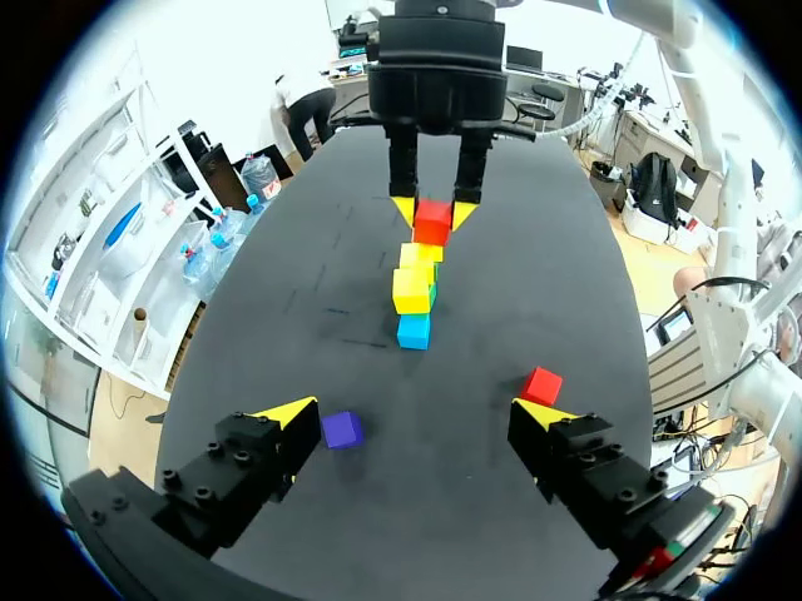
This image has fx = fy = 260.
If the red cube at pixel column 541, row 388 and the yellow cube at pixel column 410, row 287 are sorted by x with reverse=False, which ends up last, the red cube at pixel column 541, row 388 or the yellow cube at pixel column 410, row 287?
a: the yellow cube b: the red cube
b
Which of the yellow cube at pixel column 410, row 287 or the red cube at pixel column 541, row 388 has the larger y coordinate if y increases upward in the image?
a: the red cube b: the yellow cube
b
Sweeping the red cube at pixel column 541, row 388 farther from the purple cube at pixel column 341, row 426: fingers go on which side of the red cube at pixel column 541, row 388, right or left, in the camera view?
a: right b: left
b
